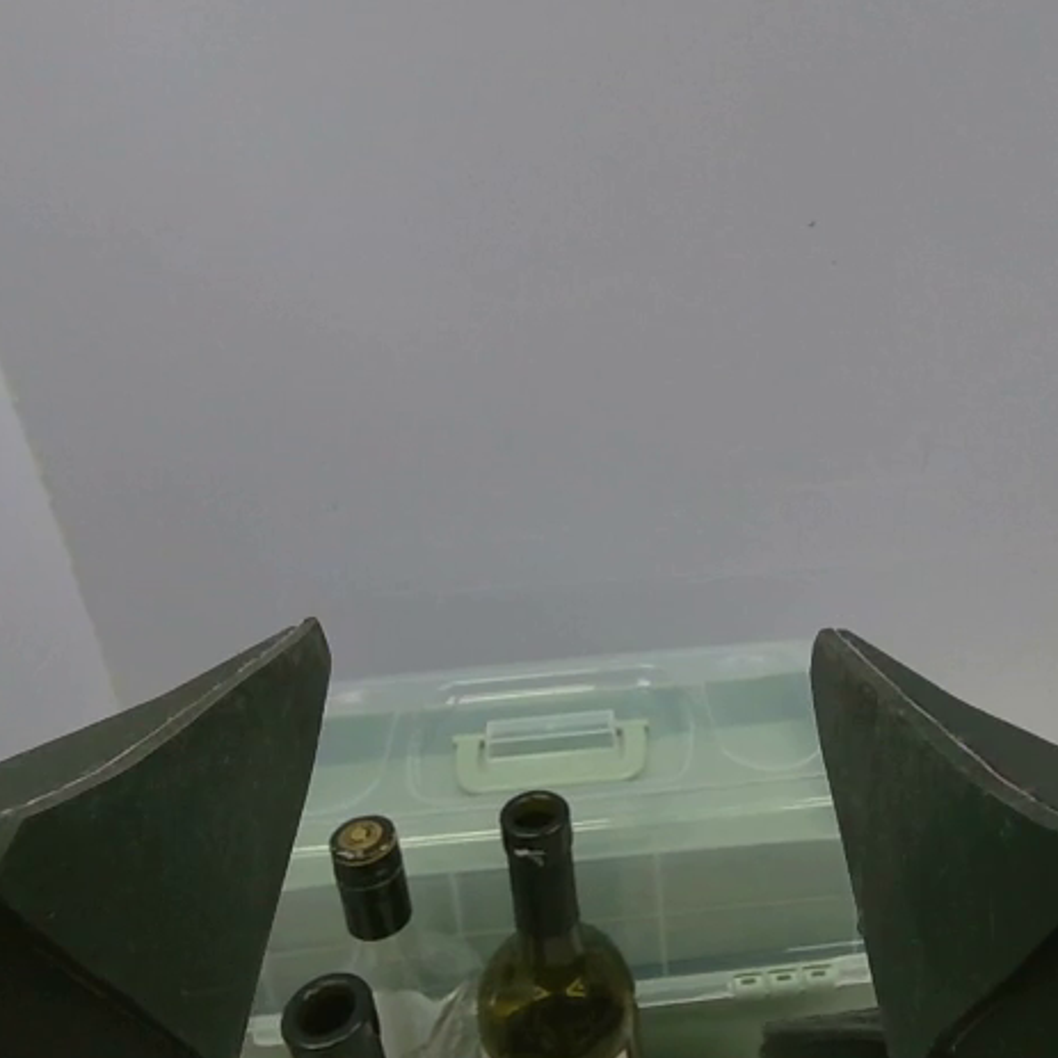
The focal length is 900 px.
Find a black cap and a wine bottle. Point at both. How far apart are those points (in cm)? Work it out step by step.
Black cap: pixel (369, 874), depth ~ 37.4 cm
Wine bottle: pixel (330, 1018), depth ~ 28.9 cm
Gap in the image plane ~ 1.8 cm
Depth gap = 37.4 - 28.9 = 8.5 cm
Straight-line distance = sqrt(gap in the image plane**2 + depth gap**2) = sqrt(1.8**2 + 8.5**2) = 8.7 cm
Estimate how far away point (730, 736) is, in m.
0.541
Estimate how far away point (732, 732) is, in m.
0.542
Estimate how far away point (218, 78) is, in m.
0.559
